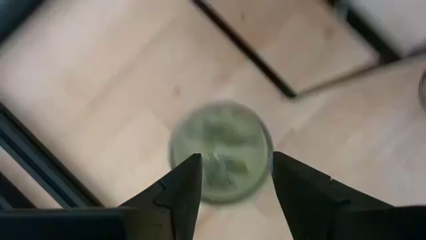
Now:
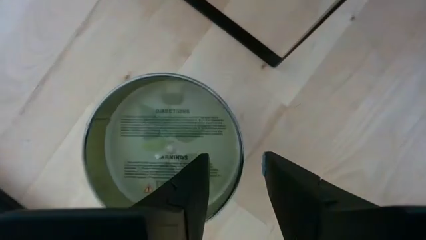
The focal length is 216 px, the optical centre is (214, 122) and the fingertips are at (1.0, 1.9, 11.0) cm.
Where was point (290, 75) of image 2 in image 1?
[301, 108]
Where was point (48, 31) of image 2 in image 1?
[116, 47]
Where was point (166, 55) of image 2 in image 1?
[208, 78]
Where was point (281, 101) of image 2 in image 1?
[291, 127]
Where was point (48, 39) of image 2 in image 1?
[115, 54]
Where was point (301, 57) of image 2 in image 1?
[311, 96]
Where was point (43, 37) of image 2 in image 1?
[111, 52]
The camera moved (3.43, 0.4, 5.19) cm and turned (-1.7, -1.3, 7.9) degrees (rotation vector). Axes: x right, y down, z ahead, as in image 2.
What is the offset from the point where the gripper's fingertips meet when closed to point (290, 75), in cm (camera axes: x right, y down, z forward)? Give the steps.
Match in image 1: (301, 108)
Lens distortion: small
With the camera's turn undone = (301, 108) rotated by (1.7, 1.3, -7.9) degrees = (304, 89)
Parallax in x = 304 − 290 = 14 px
Pixels from centre = 304 − 214 = 90 px
Depth = (focal length × move right − pixels from centre × move ahead) ÷ parallax = (216 × 3.43 − 90 × 5.19) ÷ 14 = (740.88 − 467.1) ÷ 14 = 273.78 ÷ 14 = 19.6 cm
Right of the camera = (x − centre x) × depth ÷ focal length = (290 − 214) × 19.6 ÷ 216 = 6.9 cm
Down from the camera = (y − centre y) × depth ÷ focal length = (75 − 122) × 19.6 ÷ 216 = -4.3 cm
From the fingertips = (right, down, depth) − fingertips = (6.9, -4.3, 19.6) − (1.0, 1.9, 11.0) = (5.9, -6.2, 8.6) cm
Between the fingers? no
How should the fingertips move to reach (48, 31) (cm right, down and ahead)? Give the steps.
Match in image 1: (116, 47)
Lens distortion: small
With the camera's turn undone = (116, 47) rotated by (1.7, 1.3, -7.9) degrees = (111, 55)
Parallax in x = 111 − 48 = 63 px
Pixels from centre = 111 − 214 = -103 px
Depth = (focal length × move right − pixels from centre × move ahead) ÷ parallax = (216 × 3.43 − (-103) × 5.19) ÷ 63 = (740.88 − (-534.57)) ÷ 63 = 1275.45 ÷ 63 = 20.2 cm
Right of the camera ≈ -15.7 cm
Down from the camera ≈ -8.7 cm
From the fingertips = (right, down, depth) − fingertips = (-15.7, -8.7, 20.2) − (1.0, 1.9, 11.0) = (-16.7, -10.6, 9.2) cm
Between the fingers? no
